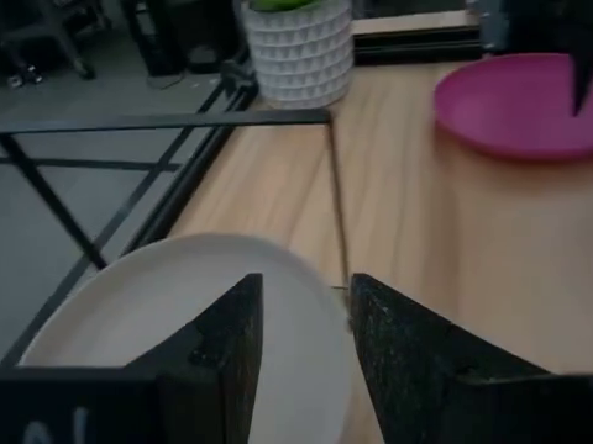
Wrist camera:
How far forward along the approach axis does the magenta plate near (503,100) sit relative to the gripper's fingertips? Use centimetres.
37.2

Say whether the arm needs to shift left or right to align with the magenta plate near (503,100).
right

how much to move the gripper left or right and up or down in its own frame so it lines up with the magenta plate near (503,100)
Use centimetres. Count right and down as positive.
24.3, -3.6

